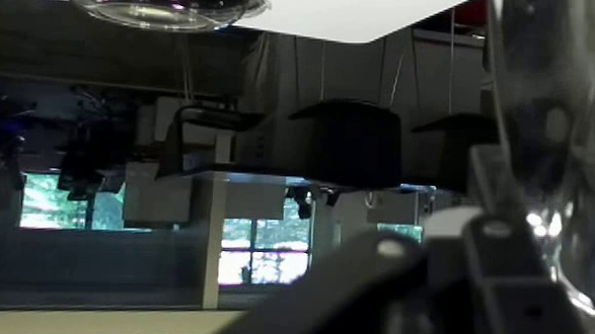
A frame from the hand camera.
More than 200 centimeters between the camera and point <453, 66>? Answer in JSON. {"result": true}
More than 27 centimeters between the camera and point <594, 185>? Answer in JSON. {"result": false}
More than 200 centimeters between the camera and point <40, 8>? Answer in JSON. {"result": true}
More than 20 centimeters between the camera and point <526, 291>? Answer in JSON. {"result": false}
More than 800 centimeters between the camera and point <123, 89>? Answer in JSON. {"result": false}
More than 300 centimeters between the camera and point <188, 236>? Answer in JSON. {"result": true}
